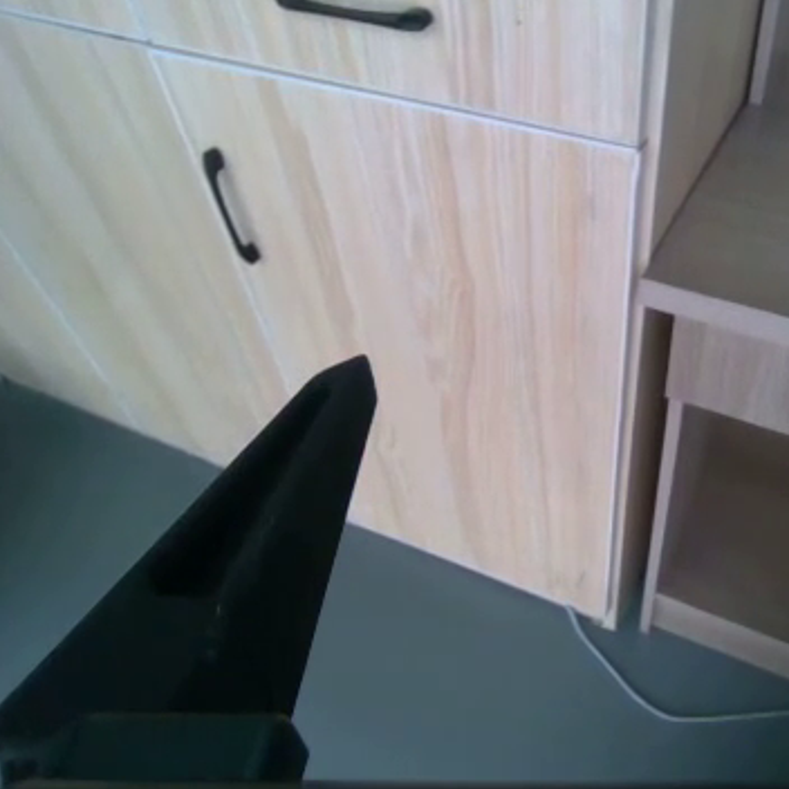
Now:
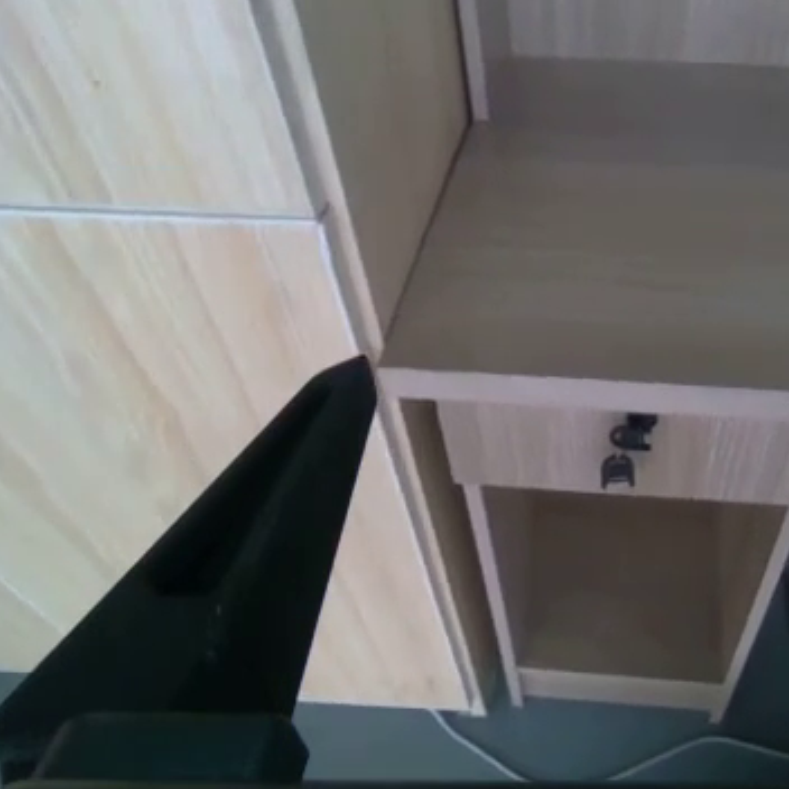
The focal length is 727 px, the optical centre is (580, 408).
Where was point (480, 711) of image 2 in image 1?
[611, 624]
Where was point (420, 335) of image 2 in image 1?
[675, 261]
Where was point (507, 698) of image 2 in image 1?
[638, 620]
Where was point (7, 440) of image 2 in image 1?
[340, 282]
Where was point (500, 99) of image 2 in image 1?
[777, 88]
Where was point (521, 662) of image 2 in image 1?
[659, 587]
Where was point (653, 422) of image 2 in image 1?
out of view
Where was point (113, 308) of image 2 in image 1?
[461, 191]
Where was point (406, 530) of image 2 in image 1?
[612, 427]
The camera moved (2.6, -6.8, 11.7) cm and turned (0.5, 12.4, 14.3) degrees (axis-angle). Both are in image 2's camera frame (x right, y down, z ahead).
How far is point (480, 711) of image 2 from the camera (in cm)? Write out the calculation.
Same point in image 1: (611, 624)
Lens distortion: small
Corrected for the turn = (611, 624) rotated by (-0.5, -12.4, -14.3) degrees = (508, 637)
Shift in y = 637 - 711 = -74 px
Pixels from centre = 637 - 408 = 229 px
Depth = (focal length · move down - pixels from centre · move ahead) / shift = (727 · (-6.8) - 229 · 11.7) / (-74) = (-4943.6 - 2679.3) / (-74) = -7622.9 / (-74) = 103.0 cm
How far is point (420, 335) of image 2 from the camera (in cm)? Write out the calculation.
Same point in image 1: (675, 261)
Lens distortion: small
Corrected for the turn = (675, 261) rotated by (-0.5, -12.4, -14.3) degrees = (480, 268)
Shift in y = 268 - 335 = -67 px
Pixels from centre = 268 - 408 = -140 px
Depth = (focal length · move down - pixels from centre · move ahead) / shift = (727 · (-6.8) - (-140) · 11.7) / (-67) = (-4943.6 - (-1638)) / (-67) = -3305.6 / (-67) = 49.3 cm
